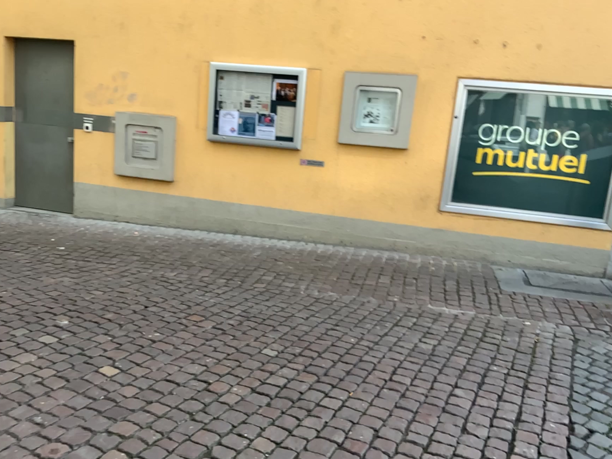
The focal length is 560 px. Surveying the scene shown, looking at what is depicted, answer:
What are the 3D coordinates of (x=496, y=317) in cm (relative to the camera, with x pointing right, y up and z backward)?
(135, -62, -404)

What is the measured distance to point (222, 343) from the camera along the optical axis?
3.26 metres

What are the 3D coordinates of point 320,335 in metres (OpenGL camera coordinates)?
(0.09, -0.66, -3.48)

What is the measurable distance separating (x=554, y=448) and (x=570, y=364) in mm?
1008

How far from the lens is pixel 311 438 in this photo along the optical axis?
2351 millimetres

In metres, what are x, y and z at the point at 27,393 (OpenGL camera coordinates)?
(-1.27, -0.75, -2.53)

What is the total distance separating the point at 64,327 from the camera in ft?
10.8

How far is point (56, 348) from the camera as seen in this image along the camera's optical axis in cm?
301

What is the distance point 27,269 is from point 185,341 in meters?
1.88

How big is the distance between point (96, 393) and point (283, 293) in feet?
6.13

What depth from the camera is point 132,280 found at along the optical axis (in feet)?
14.2

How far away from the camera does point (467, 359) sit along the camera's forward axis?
10.8 ft

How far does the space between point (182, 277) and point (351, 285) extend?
53.6 inches

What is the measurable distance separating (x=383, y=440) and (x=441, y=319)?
5.50 feet

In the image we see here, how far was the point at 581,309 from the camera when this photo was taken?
438 cm

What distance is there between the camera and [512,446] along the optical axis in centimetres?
242

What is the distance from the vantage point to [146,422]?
2385 millimetres

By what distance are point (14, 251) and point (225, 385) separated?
3.12 metres
